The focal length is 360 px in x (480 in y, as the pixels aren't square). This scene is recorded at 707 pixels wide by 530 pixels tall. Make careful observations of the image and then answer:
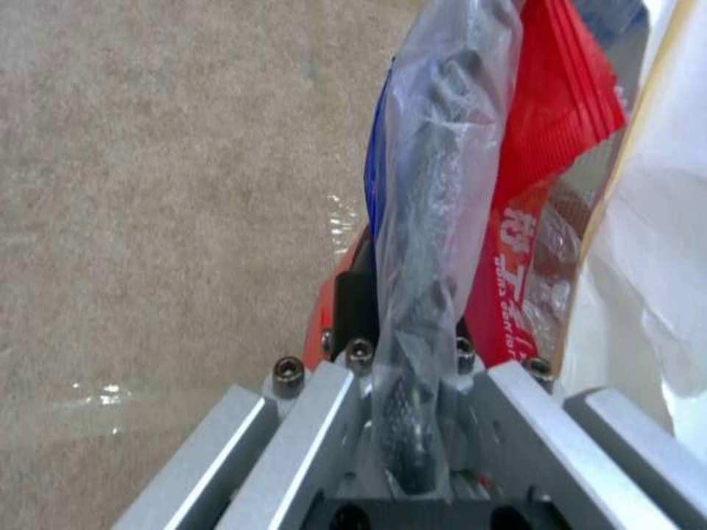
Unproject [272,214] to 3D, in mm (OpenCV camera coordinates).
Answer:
(-111, -52, 496)

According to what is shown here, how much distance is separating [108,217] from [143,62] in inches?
8.41

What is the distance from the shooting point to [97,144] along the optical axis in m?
0.47

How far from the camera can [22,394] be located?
0.35m

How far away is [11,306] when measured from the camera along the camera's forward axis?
0.37m

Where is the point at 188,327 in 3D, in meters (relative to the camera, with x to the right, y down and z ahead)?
(-0.190, 0.054, 0.412)

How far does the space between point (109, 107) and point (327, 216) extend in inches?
12.70

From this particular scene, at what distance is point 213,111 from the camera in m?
0.54

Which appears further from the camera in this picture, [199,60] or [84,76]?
[199,60]

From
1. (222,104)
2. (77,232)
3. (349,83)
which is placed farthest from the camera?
(349,83)

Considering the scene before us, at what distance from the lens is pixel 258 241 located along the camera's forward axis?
475mm

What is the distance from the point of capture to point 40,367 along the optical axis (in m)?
0.36

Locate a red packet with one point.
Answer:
[544,162]

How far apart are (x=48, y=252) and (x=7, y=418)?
13.8 cm

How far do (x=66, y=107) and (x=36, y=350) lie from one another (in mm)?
259

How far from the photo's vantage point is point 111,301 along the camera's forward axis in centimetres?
40.1

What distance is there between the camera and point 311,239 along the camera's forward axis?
0.50 m

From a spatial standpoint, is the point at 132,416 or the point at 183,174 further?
the point at 183,174
